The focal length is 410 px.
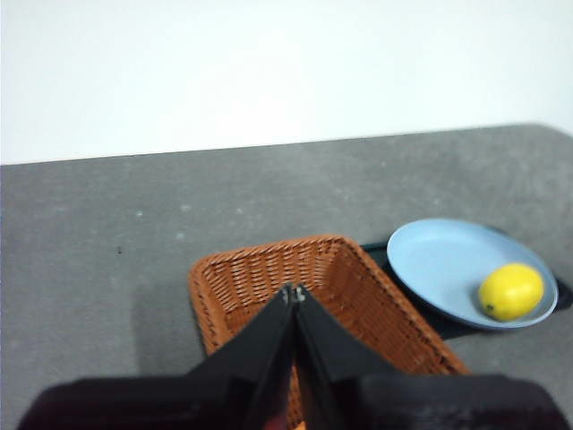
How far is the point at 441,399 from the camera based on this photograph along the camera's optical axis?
2.09 inches

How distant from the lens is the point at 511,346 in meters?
0.447

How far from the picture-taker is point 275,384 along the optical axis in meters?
0.093

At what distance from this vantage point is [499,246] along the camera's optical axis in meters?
0.580

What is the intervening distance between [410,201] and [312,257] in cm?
28.8

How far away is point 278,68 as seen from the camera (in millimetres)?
744

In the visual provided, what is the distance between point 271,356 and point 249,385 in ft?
0.065

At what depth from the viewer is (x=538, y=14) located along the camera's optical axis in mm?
891

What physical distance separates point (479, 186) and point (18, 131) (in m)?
0.787

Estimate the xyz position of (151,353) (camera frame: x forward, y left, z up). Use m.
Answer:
(0.395, 0.137, -0.133)

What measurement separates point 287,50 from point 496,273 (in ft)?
1.666

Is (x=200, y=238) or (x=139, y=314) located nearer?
(x=139, y=314)

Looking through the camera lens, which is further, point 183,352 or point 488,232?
point 488,232

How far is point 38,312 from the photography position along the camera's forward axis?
1.381 feet

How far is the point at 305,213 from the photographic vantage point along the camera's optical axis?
0.625 meters

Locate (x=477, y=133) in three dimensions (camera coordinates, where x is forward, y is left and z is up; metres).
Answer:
(0.982, -0.443, 0.198)

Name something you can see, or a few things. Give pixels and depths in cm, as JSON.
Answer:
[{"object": "basket", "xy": [269, 269], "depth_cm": 45.3}, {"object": "plate", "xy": [431, 260], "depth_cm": 55.4}]

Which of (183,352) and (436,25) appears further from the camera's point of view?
(436,25)
